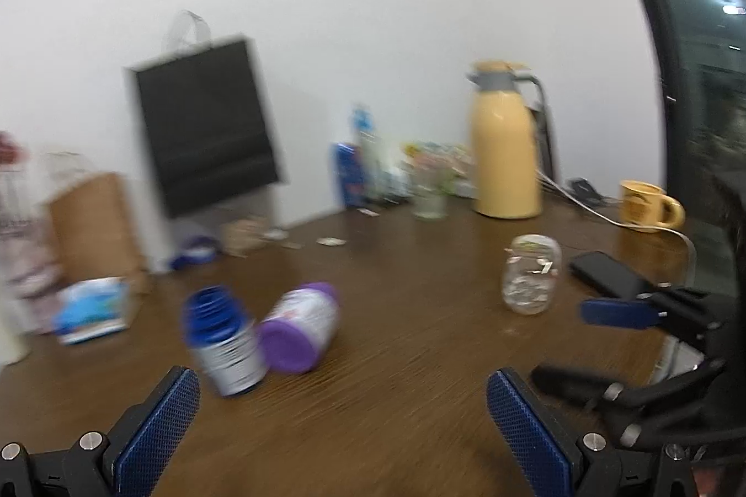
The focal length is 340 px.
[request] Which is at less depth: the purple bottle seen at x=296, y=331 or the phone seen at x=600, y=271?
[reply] The purple bottle.
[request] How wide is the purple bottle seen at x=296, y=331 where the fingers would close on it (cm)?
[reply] Approximately 6 centimetres.
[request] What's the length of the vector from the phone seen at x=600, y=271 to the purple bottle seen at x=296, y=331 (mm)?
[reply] Approximately 382 millimetres.
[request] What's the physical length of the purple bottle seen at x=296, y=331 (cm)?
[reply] Approximately 11 centimetres.
